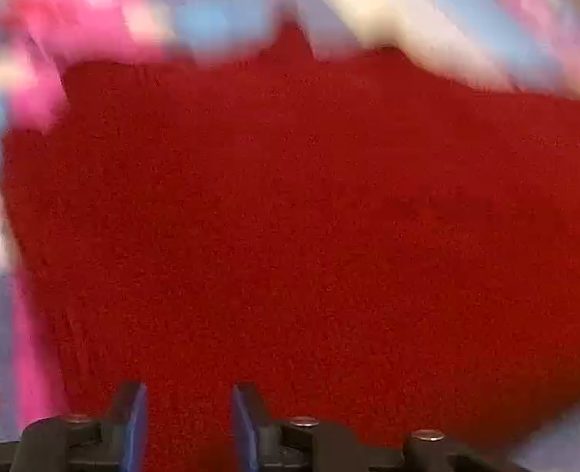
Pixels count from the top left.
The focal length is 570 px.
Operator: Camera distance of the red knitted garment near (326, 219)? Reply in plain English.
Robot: The red knitted garment near (326, 219) sits about 322 mm away.
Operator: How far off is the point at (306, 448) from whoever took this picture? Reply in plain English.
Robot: I'd estimate 99 mm.
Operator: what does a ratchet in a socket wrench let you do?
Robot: it lets you keep turning a bolt one way without taking the wrench off between strokes.
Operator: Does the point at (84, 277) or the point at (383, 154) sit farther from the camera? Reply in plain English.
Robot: The point at (383, 154) is more distant.
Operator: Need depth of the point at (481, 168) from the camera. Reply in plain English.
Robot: Close to 405 mm.
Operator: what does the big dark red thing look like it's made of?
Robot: soft fabric, maybe knitted
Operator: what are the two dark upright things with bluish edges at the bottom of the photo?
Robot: they look like the fingers of the gripper holding the camera.
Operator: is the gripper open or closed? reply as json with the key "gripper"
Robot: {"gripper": "open"}
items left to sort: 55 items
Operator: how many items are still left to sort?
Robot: 55 items
